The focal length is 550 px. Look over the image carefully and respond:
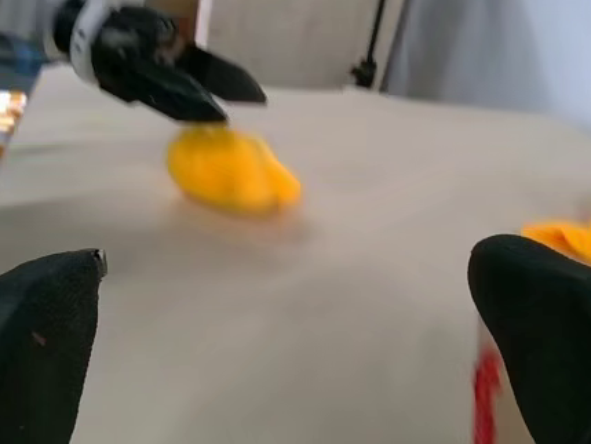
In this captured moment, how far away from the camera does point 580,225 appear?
1.667 feet

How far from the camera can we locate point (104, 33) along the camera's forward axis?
351 millimetres

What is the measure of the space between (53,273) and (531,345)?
7.2 centimetres

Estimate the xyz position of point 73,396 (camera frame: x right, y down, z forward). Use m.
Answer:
(-0.035, 0.028, 0.085)

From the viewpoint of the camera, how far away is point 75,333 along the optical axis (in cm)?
8.6

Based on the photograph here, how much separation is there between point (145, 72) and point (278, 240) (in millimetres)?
147

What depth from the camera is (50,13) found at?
0.366 meters

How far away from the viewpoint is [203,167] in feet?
1.269

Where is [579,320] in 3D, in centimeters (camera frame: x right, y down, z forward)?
(3.6, 1.3, 7.1)

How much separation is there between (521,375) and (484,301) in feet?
0.056

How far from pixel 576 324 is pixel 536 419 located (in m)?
0.019

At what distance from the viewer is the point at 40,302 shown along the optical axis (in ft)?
0.238

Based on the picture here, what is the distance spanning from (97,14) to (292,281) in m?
0.217

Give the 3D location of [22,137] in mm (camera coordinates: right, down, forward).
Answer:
(-244, -76, 475)

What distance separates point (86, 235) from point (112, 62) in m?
0.115

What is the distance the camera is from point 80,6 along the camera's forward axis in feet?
1.208

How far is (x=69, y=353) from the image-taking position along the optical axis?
0.083m

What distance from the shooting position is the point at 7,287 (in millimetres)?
74
